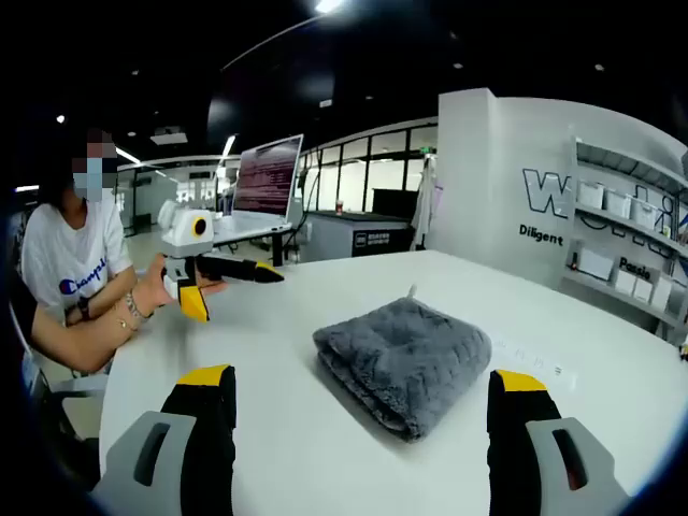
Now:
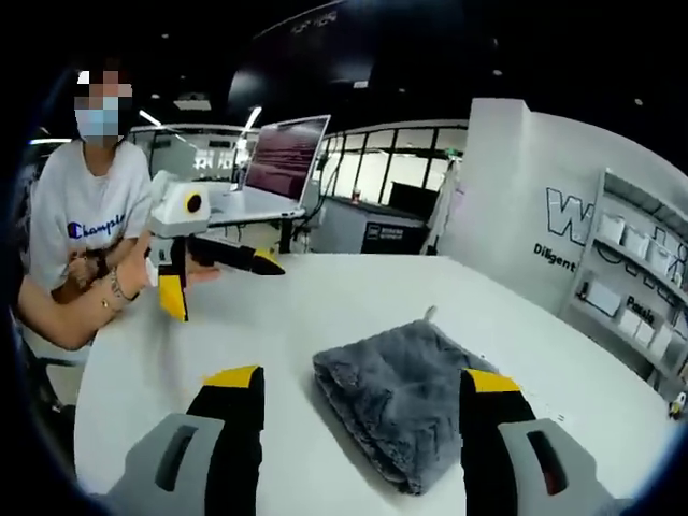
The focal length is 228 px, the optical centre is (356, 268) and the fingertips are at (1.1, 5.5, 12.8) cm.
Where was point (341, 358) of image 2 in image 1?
[336, 330]
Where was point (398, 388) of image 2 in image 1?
[388, 349]
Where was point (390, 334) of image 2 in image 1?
[378, 312]
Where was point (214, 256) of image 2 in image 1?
[221, 271]
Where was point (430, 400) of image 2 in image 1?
[416, 355]
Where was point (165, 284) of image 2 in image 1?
[186, 293]
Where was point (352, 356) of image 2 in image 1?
[344, 328]
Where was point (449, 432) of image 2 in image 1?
[436, 377]
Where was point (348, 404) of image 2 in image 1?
[347, 368]
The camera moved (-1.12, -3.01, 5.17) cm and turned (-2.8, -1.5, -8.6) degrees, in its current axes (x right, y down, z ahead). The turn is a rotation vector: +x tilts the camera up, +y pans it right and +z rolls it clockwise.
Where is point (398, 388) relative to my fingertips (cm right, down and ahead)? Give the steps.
Same point in image 1: (388, 349)
Lens distortion: too large to triangulate
Depth by eye ≈ 18.4 cm
Right of the camera ≈ 3.8 cm
Down from the camera ≈ 10.9 cm
Offset = (right, down, depth) - fingertips = (3.8, 10.9, 18.4) - (1.1, 5.5, 12.8) = (2.7, 5.4, 5.6) cm
Would closing now pinch that exact spot? no
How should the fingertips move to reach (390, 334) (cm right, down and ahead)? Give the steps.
Same point in image 1: (378, 312)
Lens distortion: too large to triangulate
Depth by eye ≈ 26.8 cm
Right of the camera ≈ 4.2 cm
Down from the camera ≈ 8.1 cm
Offset = (right, down, depth) - fingertips = (4.2, 8.1, 26.8) - (1.1, 5.5, 12.8) = (3.1, 2.6, 14.0) cm
Would closing now pinch that exact spot? no
